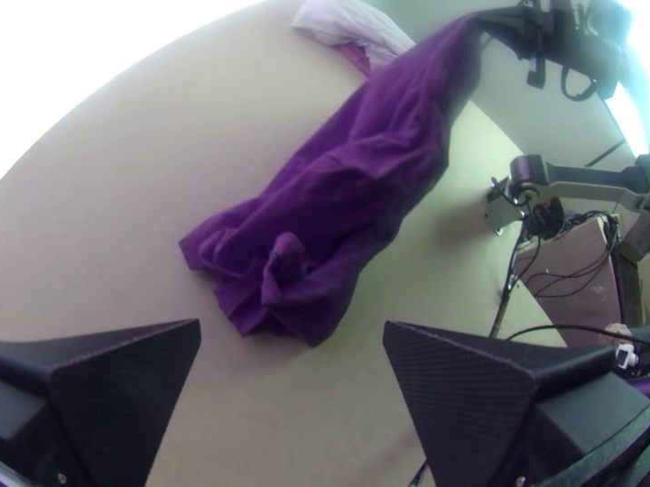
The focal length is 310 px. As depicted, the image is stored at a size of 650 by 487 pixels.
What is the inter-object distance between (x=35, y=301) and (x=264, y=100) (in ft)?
1.468

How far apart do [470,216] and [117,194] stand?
21.91 inches

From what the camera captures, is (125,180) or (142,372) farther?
(125,180)

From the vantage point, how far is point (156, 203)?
350 mm

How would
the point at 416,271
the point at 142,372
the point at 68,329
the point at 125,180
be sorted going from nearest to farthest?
the point at 142,372
the point at 68,329
the point at 125,180
the point at 416,271

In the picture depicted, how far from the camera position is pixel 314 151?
1.251 ft

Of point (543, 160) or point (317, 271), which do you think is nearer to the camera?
point (317, 271)

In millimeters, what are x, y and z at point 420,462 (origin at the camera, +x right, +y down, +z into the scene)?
(143, 303, 345)

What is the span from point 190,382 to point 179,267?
0.135m

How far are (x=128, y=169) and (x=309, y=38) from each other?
453 millimetres

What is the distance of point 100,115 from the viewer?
35.9 cm

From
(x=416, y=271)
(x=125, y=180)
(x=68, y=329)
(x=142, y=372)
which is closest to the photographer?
(x=142, y=372)

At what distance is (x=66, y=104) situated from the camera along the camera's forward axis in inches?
13.58

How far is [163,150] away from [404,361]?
0.409m

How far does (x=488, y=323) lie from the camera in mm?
454

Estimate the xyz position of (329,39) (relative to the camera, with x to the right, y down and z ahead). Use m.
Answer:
(0.020, -0.417, 0.539)

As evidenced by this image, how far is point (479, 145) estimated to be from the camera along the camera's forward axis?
0.599 meters

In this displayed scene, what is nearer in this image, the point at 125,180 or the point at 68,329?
the point at 68,329

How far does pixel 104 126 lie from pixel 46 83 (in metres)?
0.225

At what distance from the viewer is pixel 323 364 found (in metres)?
0.353

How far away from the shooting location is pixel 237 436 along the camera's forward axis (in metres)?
0.293

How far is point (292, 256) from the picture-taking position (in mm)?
292

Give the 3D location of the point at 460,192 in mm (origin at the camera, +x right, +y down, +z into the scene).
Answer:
(248, -92, 524)
